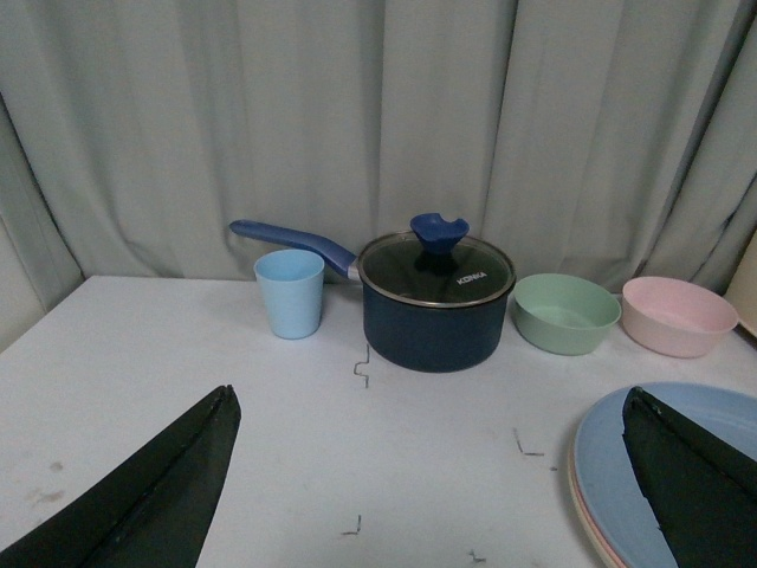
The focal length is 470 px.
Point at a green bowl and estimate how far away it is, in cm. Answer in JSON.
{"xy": [563, 314], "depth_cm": 59.2}
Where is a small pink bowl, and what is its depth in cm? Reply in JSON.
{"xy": [668, 307], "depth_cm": 59.6}
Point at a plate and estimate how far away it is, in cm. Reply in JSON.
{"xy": [711, 411], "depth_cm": 42.4}
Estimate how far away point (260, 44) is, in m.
0.464
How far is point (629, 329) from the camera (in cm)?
55.5
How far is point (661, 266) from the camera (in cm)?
60.4
